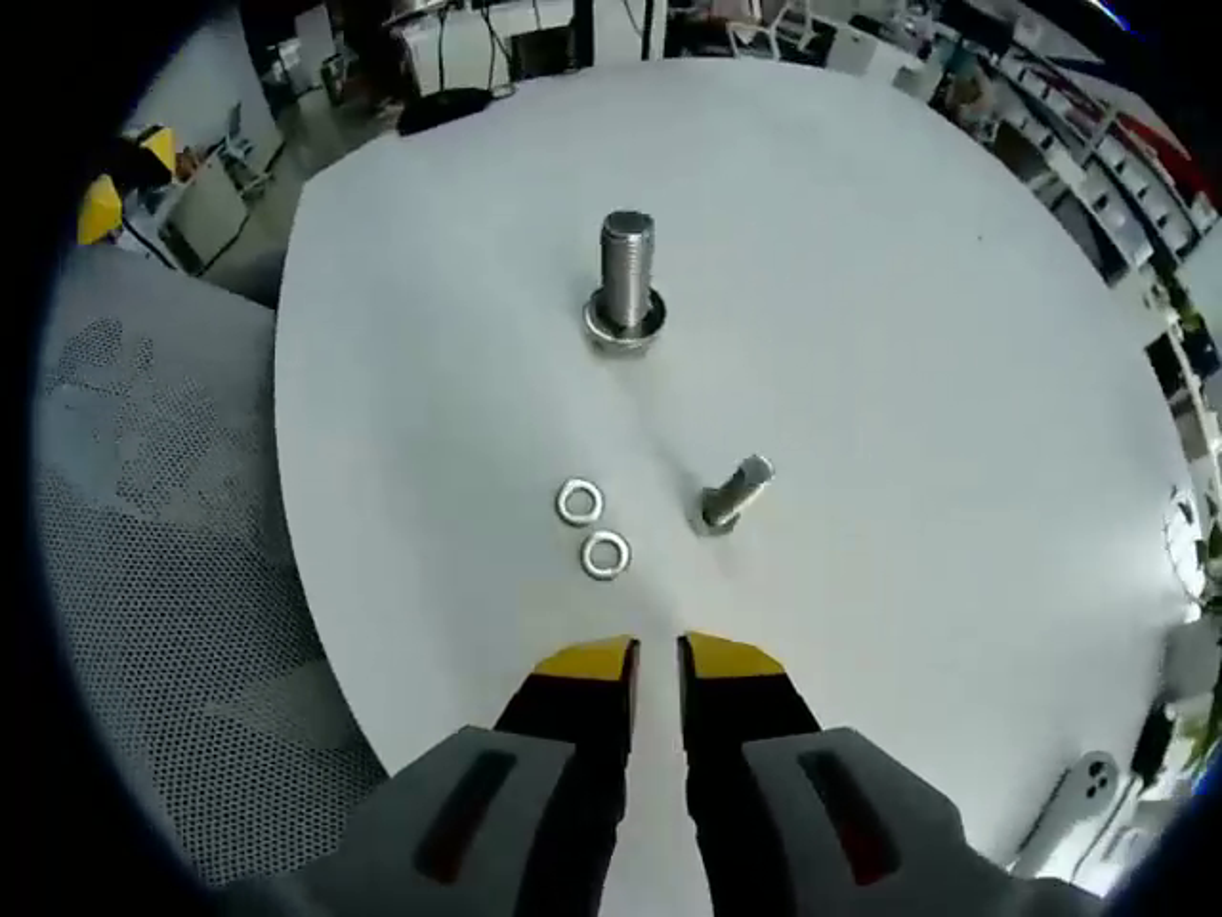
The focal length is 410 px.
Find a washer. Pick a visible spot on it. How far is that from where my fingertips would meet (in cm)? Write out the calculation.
Where the fingertips would meet: at (676, 623), depth ~ 12.8 cm
Washer: at (600, 535), depth ~ 15.6 cm
Forward = object depth - fingertip depth = 15.6 - 12.8 = 2.8 cm
Right of the fingertips ~ -2.8 cm
Down from the fingertips ~ -2.5 cm
Distance = sqrt(forward**2 + right**2 + down**2) = sqrt(2.8**2 + (-2.8)**2 + (-2.5)**2) = 4.7 cm
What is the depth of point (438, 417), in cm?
17.2
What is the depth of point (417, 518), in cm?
15.6
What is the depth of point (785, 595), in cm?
15.1
